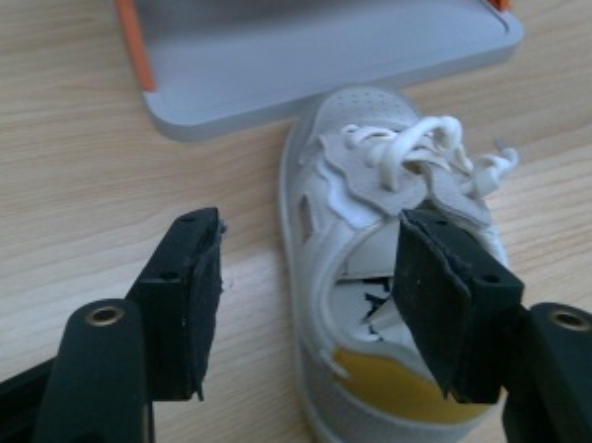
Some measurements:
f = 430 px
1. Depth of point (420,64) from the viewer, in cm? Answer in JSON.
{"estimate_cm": 25.6}
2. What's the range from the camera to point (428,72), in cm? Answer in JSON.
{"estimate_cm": 26.0}
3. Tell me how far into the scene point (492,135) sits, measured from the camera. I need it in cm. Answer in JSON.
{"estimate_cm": 24.6}
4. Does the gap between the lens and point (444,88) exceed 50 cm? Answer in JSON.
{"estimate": false}
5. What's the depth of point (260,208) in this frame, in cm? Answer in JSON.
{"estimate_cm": 20.3}
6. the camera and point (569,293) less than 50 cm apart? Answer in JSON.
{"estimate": true}
